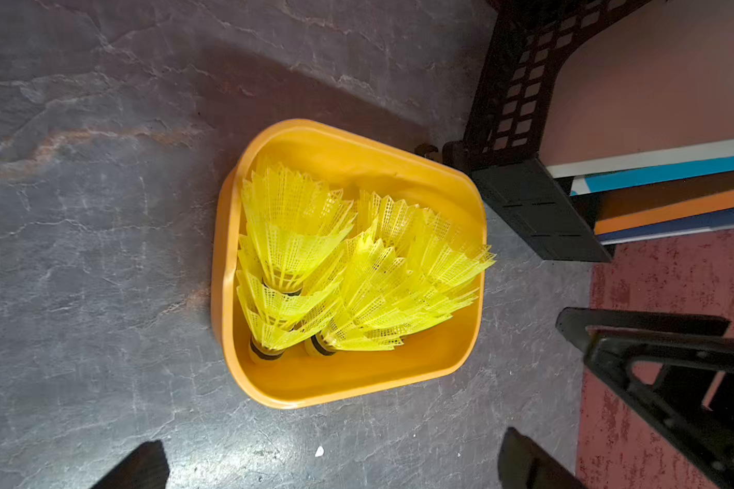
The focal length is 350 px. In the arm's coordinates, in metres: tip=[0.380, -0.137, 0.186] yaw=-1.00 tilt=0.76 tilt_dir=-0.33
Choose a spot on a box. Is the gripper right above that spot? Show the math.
Box: pixel (327, 393)
Going straight down, the gripper lands at: (179, 334)
Offset right in the image ≈ 0.074 m
Offset up in the image ≈ -0.035 m
Image right, in the arm's axes = (cos(yaw), sin(yaw)) = (cos(-1.00), sin(-1.00)) = (0.540, -0.841)
Image up, in the arm's axes = (-sin(yaw), cos(yaw)) = (0.841, 0.540)
Move = offset right × image right + offset up × image up = 0.074 × (0.540, -0.841) + (-0.035) × (0.841, 0.540) = (0.011, -0.081) m
Target = tip + move = (0.380, -0.137) + (0.011, -0.081) = (0.391, -0.218) m
Length of the move = √(0.011² + (-0.081)²) = 0.082 m
Lined up (within 0.02 m)? 0.082 ≥ 0.02, so no
